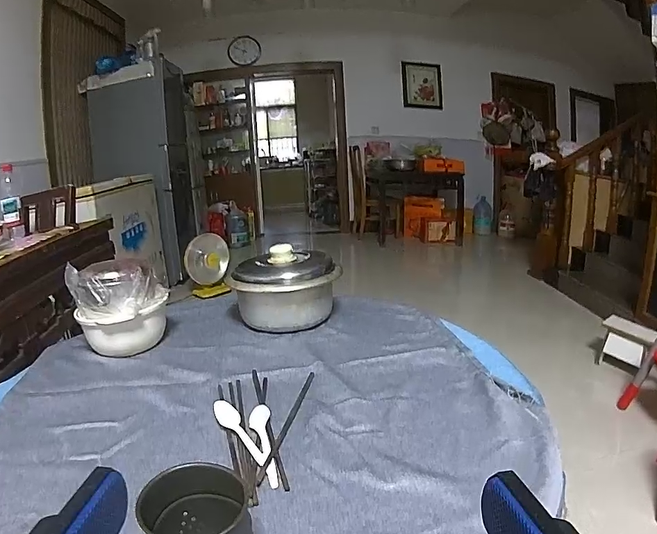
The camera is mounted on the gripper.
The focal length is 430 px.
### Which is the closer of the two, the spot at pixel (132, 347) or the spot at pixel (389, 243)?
The spot at pixel (132, 347) is in front.

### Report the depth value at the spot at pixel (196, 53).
I'd estimate 433 cm.

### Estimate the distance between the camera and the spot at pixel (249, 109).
467 cm.

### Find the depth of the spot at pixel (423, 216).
It's 442 cm away.

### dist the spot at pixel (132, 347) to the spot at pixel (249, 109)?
Roughly 450 cm.

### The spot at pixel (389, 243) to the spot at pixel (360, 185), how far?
88 cm

